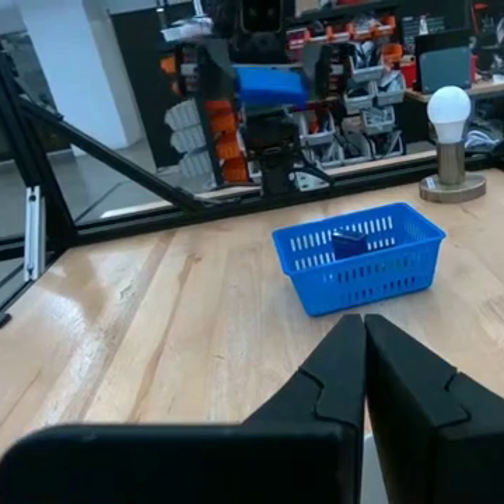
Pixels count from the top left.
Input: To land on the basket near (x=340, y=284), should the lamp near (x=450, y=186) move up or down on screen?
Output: down
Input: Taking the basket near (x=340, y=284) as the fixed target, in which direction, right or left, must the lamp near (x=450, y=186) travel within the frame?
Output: left
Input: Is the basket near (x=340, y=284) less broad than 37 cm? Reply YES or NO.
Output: YES
